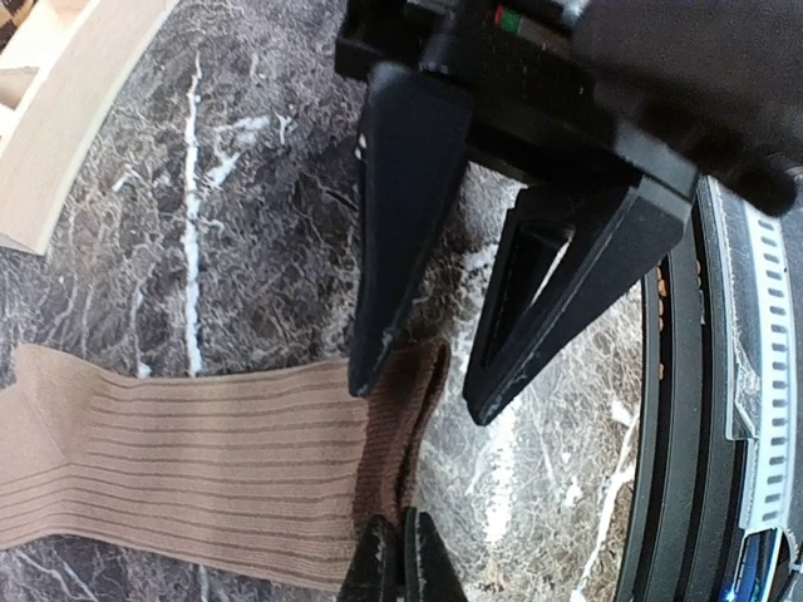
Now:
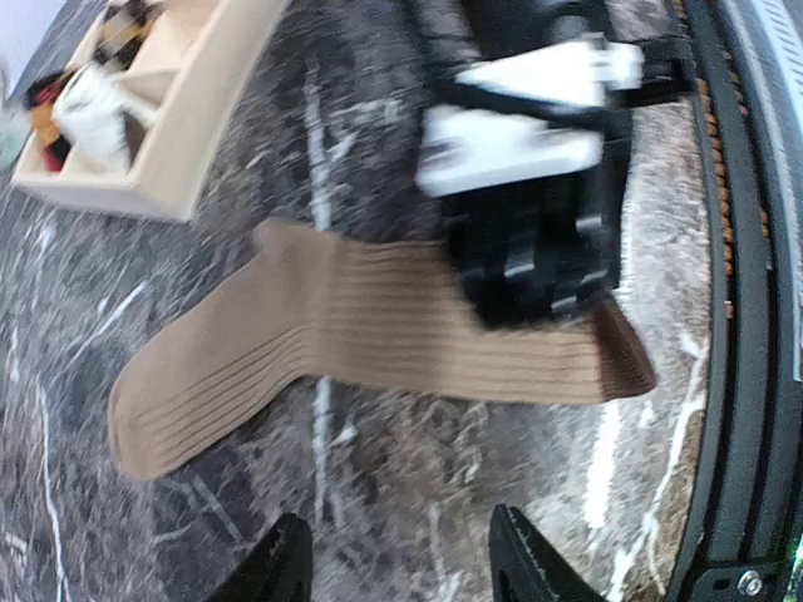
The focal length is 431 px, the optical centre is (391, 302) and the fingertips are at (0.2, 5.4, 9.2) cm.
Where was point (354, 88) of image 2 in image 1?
[242, 100]
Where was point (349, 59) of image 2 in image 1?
[241, 64]
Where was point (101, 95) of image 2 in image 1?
out of view
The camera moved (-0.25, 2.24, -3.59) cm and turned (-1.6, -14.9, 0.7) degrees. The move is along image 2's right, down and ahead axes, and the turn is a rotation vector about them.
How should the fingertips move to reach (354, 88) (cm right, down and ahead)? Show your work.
Same point in image 1: (242, 100)
Lens distortion: noticeable, but triangulation still works here
Without the rotation = (242, 100) rotated by (1.6, 14.9, -0.7) degrees = (356, 98)
Shift in y = 98 - 88 = 10 px
Pixels from centre = 98 - 302 = -204 px
Depth = (focal length × move down - pixels from centre × move ahead) / shift = (431 × 2.24 - (-204) × (-3.59)) / 10 = (965.44 - 732.36) / 10 = 233.08 / 10 = 23.3 cm
Right of the camera ≈ -2.2 cm
Down from the camera ≈ -12.7 cm
Offset = (right, down, depth) - fingertips = (-2.2, -12.7, 23.3) - (0.2, 5.4, 9.2) = (-2.4, -18.1, 14.1) cm
Between the fingers? no
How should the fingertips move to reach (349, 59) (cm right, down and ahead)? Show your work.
Same point in image 1: (241, 64)
Lens distortion: too large to triangulate
Depth ≈ 24.3 cm
Right of the camera ≈ -2.6 cm
Down from the camera ≈ -15.4 cm
Offset = (right, down, depth) - fingertips = (-2.6, -15.4, 24.3) - (0.2, 5.4, 9.2) = (-2.8, -20.8, 15.1) cm
Between the fingers? no
